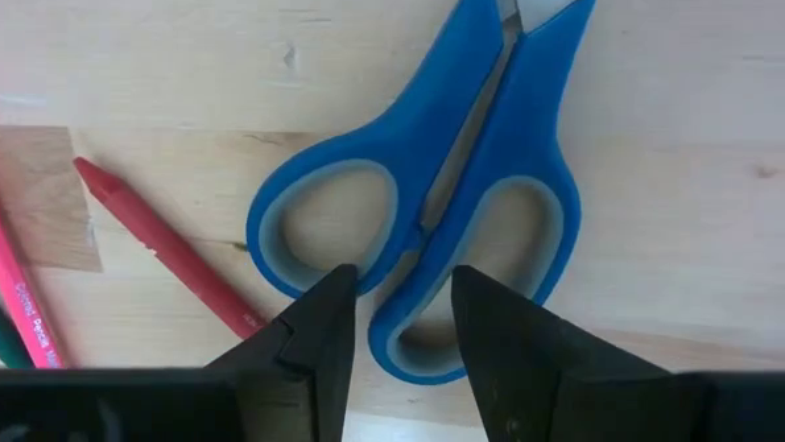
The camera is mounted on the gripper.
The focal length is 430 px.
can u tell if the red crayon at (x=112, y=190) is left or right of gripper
left

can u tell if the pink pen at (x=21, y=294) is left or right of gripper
left

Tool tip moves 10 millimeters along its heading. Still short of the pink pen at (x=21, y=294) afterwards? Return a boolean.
True

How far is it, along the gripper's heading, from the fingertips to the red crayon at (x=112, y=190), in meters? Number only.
0.018

